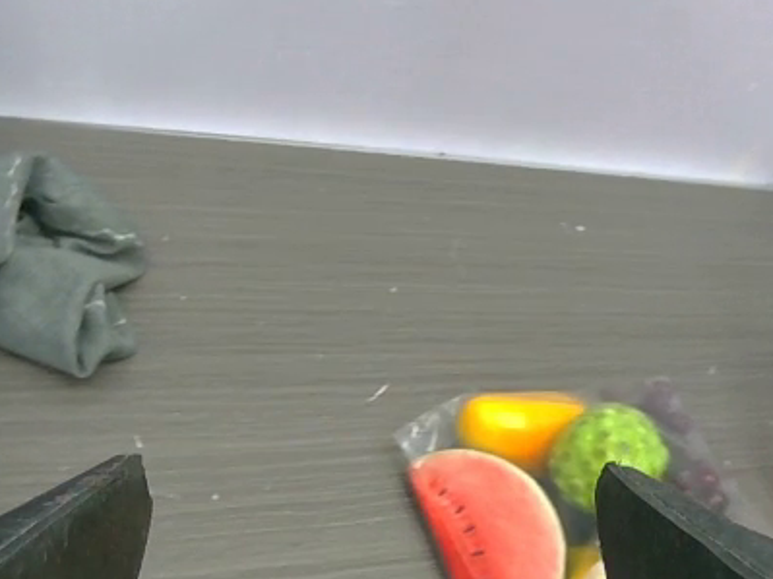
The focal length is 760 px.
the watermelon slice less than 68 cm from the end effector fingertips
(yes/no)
Yes.
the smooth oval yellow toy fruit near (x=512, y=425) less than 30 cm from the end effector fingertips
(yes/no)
No.
